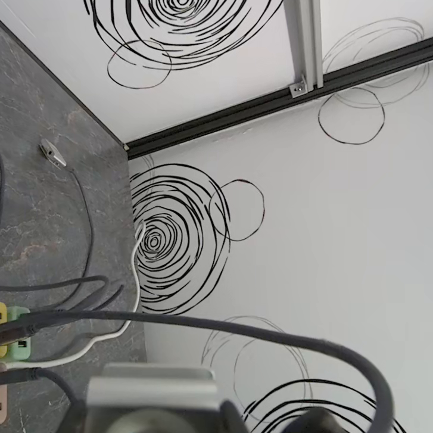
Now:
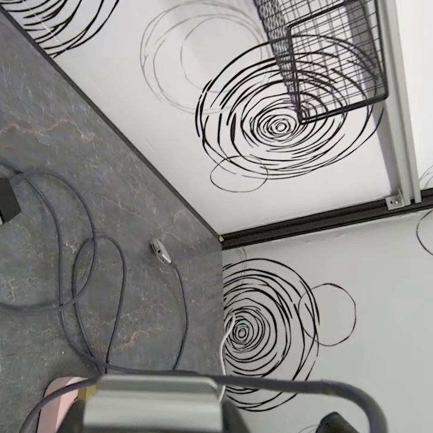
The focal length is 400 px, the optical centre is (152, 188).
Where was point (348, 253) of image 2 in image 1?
[255, 147]
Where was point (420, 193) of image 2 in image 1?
[322, 77]
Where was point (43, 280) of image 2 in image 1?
out of view
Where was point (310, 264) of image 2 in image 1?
[218, 163]
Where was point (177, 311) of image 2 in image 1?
[79, 222]
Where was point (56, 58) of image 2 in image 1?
out of view
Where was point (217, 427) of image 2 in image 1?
on the gripper
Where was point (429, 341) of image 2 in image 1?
[331, 221]
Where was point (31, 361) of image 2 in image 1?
out of view
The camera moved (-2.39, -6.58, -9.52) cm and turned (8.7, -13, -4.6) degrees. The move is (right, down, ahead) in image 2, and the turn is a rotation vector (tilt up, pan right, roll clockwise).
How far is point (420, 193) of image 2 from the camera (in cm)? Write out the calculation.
Same point in image 1: (322, 77)
Lens distortion: small, but non-square pixels can throw off triangulation
Depth ≈ 79.8 cm
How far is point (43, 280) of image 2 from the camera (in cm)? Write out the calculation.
Same point in image 1: out of view, so can't triangulate
Depth ≈ 46.6 cm
